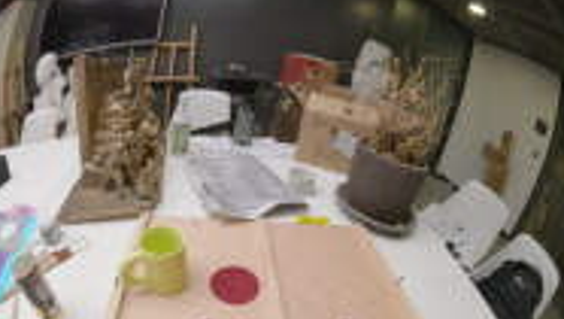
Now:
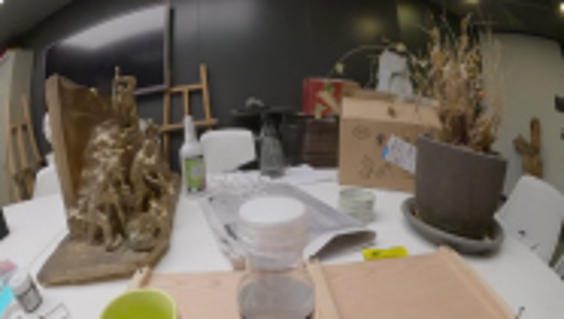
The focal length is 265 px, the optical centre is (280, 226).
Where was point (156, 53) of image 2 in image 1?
[153, 8]
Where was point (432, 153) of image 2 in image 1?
[362, 156]
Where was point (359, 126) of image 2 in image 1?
[318, 118]
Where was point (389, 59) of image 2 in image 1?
[373, 48]
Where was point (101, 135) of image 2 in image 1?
[114, 104]
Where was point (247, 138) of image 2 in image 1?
[224, 101]
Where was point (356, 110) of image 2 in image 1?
[318, 105]
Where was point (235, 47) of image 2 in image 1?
[228, 12]
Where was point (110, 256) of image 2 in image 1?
[121, 202]
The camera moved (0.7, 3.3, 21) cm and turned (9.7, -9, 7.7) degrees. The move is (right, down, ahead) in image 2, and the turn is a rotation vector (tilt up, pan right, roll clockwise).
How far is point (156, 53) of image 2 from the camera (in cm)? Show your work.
In image 1: (153, 8)
Lens distortion: too large to triangulate
Estimated depth ≈ 173.2 cm
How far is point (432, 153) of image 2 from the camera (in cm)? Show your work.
In image 1: (362, 156)
Lens distortion: too large to triangulate
Estimated depth ≈ 43.8 cm
